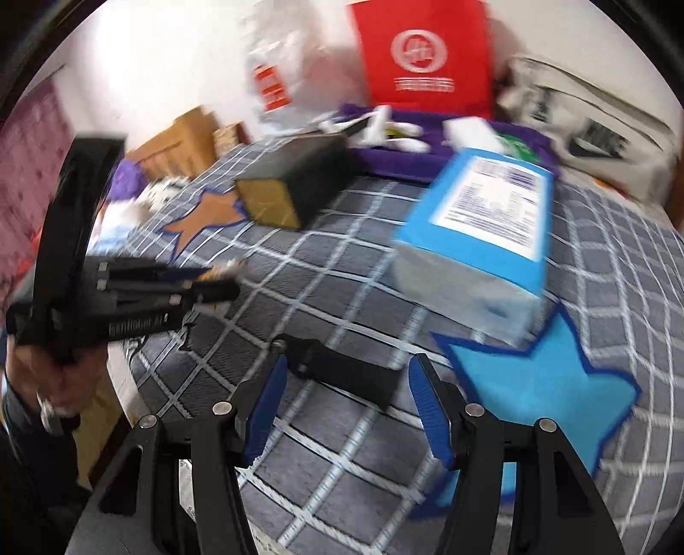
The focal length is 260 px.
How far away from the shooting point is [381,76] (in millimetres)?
356

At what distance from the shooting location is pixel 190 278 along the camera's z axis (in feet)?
0.613

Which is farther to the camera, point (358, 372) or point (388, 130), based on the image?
point (388, 130)

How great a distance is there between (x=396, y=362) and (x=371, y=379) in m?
0.018

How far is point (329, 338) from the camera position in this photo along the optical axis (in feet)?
0.563

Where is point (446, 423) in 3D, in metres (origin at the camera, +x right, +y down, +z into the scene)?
(0.031, 0.041, 0.071)

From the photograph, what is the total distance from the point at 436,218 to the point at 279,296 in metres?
0.130

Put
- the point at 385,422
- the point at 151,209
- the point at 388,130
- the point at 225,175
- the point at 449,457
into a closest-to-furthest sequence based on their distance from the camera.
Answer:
1. the point at 449,457
2. the point at 385,422
3. the point at 388,130
4. the point at 225,175
5. the point at 151,209

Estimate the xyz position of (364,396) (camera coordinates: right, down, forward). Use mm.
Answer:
(10, 61, 144)

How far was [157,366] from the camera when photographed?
178 millimetres

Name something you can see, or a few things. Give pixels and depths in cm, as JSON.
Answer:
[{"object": "blue star", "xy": [535, 384], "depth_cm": 12.0}, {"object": "black strap", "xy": [342, 372], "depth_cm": 15.5}]

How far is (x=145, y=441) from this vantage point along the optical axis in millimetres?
51

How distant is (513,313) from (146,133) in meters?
1.837

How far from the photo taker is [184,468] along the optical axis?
12.1cm

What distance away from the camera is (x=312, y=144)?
0.832 feet

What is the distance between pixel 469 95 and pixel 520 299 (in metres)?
0.391

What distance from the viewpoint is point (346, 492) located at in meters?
0.109

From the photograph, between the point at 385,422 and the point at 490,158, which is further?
the point at 490,158
